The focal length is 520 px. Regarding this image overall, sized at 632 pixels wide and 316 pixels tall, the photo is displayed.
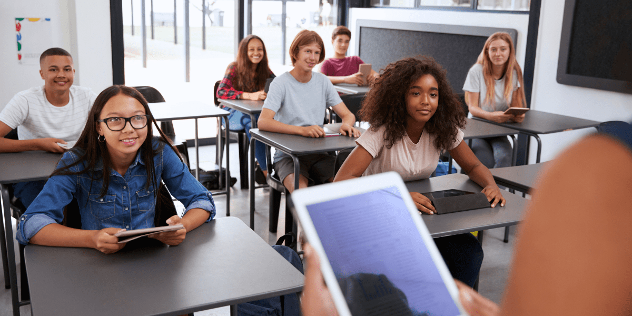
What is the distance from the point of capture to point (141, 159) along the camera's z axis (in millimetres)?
1748

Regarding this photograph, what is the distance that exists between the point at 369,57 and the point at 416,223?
18.0ft

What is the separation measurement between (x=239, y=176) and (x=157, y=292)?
125 inches

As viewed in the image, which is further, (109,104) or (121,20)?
(121,20)

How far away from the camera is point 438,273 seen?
0.72 meters

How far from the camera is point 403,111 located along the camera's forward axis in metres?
2.19

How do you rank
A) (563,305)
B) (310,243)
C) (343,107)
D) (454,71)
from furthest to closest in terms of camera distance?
1. (454,71)
2. (343,107)
3. (310,243)
4. (563,305)

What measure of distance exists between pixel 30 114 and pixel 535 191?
2906 millimetres

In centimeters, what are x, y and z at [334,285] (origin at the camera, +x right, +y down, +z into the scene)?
(2, 16, 64)

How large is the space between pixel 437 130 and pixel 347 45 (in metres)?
2.93

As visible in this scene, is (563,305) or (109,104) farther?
(109,104)

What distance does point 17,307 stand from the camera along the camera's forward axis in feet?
7.03

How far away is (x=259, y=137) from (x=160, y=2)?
2.49m

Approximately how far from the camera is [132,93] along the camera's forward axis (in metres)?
1.76

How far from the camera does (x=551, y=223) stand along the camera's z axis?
33 centimetres

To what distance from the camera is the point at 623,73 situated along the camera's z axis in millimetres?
643

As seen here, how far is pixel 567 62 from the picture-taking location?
4125 mm

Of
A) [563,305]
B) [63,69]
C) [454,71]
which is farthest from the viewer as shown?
[454,71]

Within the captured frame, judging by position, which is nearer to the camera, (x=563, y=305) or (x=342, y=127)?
(x=563, y=305)

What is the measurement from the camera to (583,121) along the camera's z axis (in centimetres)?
366

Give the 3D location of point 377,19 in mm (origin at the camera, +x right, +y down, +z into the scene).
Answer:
(691, -1550, 5820)

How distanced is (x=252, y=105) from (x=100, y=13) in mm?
1648

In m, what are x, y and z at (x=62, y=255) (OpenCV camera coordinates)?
(-0.71, 0.27, 1.45)
